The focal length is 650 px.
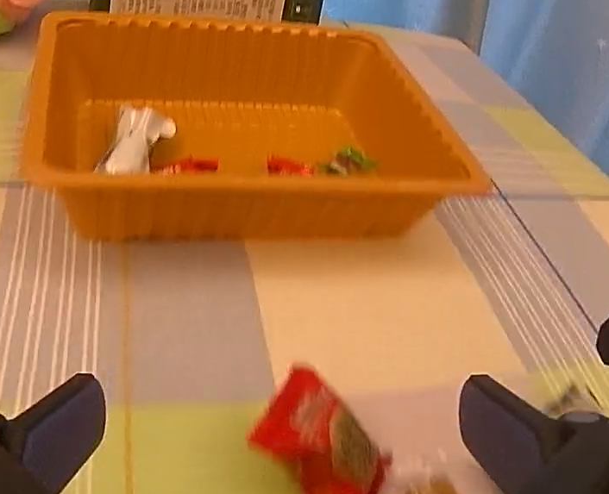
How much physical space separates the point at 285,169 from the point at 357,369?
0.156 meters

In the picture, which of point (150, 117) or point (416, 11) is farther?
point (416, 11)

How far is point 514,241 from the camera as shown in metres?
0.454

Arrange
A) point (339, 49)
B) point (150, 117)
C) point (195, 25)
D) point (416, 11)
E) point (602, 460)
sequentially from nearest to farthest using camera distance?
point (602, 460) < point (150, 117) < point (195, 25) < point (339, 49) < point (416, 11)

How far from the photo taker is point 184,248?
37.2 centimetres

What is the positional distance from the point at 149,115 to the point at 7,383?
21.7 cm

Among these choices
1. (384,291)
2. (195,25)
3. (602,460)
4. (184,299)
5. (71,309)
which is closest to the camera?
(602,460)

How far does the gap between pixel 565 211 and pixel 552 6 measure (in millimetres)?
529

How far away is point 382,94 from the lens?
48.4cm

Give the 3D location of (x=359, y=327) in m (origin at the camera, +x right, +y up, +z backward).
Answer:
(0.030, -0.044, -0.351)

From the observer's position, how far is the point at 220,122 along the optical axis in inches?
18.99

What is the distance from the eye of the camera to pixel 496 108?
65.1cm

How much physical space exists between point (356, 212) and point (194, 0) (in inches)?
10.26

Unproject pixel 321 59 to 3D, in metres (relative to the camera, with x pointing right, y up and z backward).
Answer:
(0.014, 0.152, -0.507)

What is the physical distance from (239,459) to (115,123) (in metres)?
0.283

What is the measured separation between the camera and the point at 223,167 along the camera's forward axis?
0.438 metres

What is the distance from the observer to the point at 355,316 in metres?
0.357

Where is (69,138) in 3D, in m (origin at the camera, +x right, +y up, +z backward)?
(-0.154, 0.071, -0.398)

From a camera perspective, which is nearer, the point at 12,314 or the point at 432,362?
the point at 12,314

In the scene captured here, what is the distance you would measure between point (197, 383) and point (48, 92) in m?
0.195

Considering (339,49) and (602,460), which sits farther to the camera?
(339,49)

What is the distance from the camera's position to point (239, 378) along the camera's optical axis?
305 mm

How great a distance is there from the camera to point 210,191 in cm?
33.6
